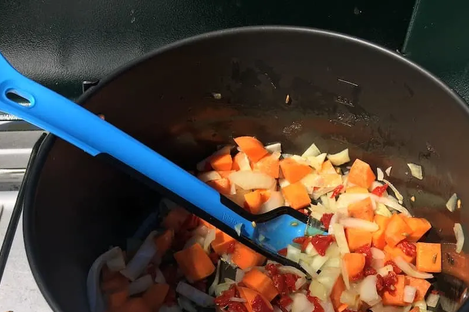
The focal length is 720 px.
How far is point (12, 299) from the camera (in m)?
0.372
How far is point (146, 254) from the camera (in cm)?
36.7
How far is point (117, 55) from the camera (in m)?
0.392
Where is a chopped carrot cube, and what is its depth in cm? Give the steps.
Location: (195, 263)
Edge pixels: (180, 250), (208, 275)
Apparent size = √((208 − 180)² + (275 − 250)²) = 38 px
Physical size ≈ 1.9 cm
Distance from the camera = focal length × physical size ÷ apparent size = 720 × 1.9 ÷ 38 = 36.0 cm
